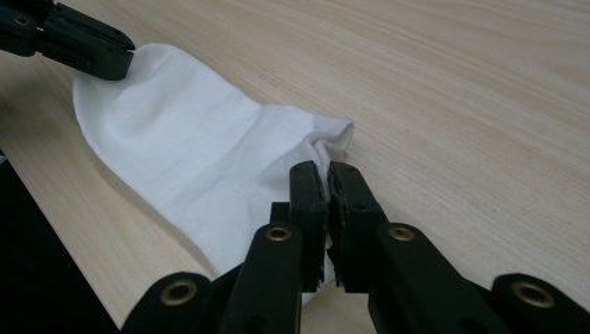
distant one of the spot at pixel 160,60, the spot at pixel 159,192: the spot at pixel 160,60
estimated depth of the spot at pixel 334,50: 19.4cm
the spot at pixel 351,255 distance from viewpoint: 7.6cm
